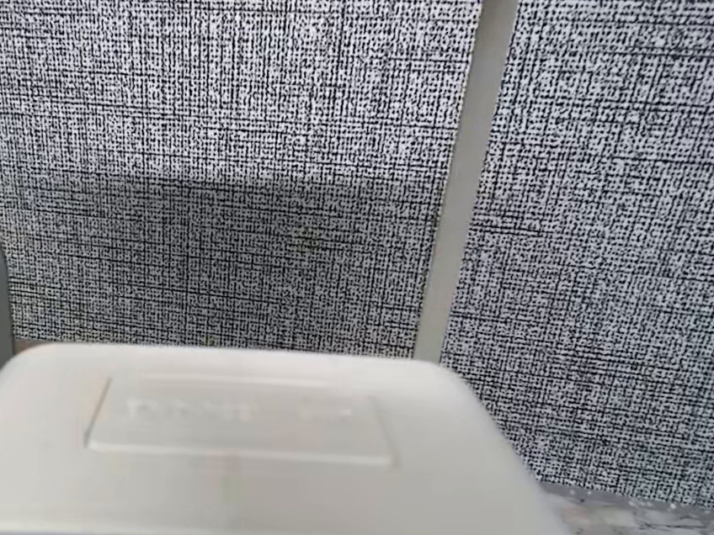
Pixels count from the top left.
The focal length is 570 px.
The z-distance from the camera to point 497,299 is 470 millimetres.
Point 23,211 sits 430 millimetres from the camera.
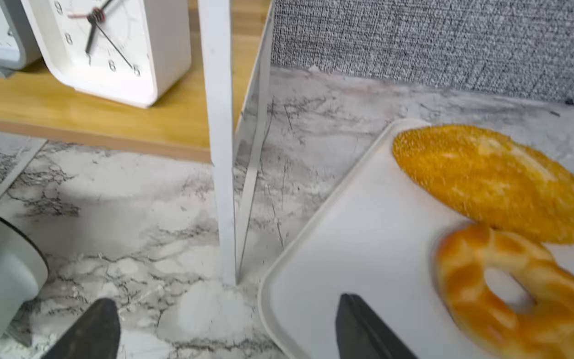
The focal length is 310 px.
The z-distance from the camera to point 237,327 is 264 millimetres.
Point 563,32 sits 457 millimetres from the camera.
